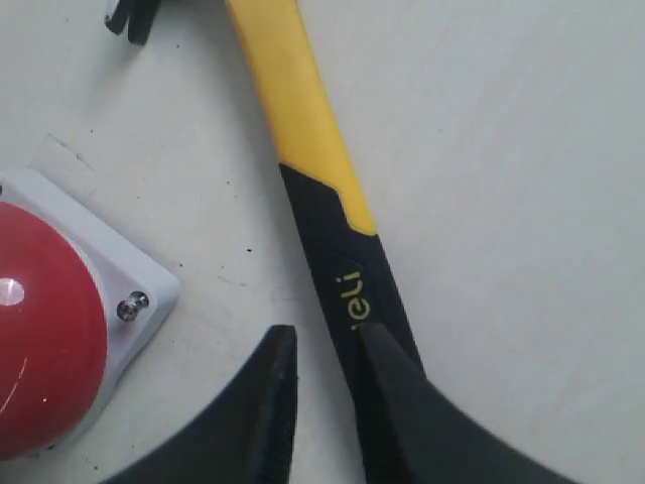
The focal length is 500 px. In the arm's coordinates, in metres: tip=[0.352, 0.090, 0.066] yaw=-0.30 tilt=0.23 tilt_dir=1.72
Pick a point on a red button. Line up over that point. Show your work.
Red button: at (52, 317)
Spot straight below the gripper: (339, 292)
Gap right in the picture ≈ -0.088 m
Gap up in the picture ≈ -0.002 m
Picture right, in the arm's axes = (cos(yaw), sin(yaw)) = (cos(-0.30), sin(-0.30)) = (0.955, -0.296)
Picture up, in the arm's axes = (-sin(yaw), cos(yaw)) = (0.296, 0.955)
Move = gap right × picture right + gap up × picture up = -0.088 × (0.955, -0.296) + (-0.002) × (0.296, 0.955) = (-0.085, 0.024) m
New position = tip + move = (0.352, 0.090) + (-0.085, 0.024) = (0.267, 0.114) m
Length of the move = √((-0.085)² + 0.024²) = 0.088 m
Lined up before moving (within 0.02 m)? 0.088 ≥ 0.02, so no
